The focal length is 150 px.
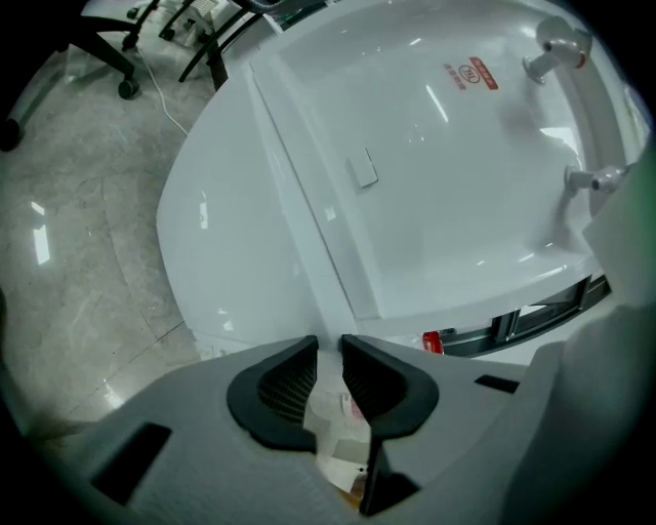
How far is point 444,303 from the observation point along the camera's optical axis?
0.357 feet

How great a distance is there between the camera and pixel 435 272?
0.116 meters

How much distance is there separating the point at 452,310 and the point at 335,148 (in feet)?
0.538

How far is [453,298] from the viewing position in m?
0.106

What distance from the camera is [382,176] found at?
10.8 centimetres

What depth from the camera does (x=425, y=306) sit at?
11.5 centimetres

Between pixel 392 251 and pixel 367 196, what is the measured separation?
0.050 m

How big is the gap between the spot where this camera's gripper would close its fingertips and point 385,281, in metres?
0.059

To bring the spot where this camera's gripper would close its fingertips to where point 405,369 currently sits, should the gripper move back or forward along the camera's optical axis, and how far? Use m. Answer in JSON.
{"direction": "back", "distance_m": 0.054}

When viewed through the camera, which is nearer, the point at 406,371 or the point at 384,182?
the point at 406,371

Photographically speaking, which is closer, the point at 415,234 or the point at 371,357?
the point at 371,357

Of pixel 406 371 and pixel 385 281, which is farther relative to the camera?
pixel 385 281

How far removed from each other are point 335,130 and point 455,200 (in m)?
0.108

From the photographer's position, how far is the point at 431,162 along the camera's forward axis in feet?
0.298

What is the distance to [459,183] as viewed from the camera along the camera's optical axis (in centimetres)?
8.8

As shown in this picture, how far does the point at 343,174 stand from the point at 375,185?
2.7cm

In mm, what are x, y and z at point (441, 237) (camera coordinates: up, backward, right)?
(18, -107, 92)

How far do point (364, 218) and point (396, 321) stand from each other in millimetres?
98

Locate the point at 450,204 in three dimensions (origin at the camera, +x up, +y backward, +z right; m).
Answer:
(0.042, -0.096, 0.094)

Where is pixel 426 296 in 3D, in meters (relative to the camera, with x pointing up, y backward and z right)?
(-0.032, -0.117, 0.085)

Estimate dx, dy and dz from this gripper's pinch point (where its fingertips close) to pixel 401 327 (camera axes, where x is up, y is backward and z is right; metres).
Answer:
(-0.011, -0.021, 0.062)

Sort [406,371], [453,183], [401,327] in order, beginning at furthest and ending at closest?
[401,327]
[453,183]
[406,371]

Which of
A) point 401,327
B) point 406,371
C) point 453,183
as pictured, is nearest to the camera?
point 406,371

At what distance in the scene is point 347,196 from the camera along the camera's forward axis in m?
0.118

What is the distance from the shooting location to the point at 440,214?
4.02 inches
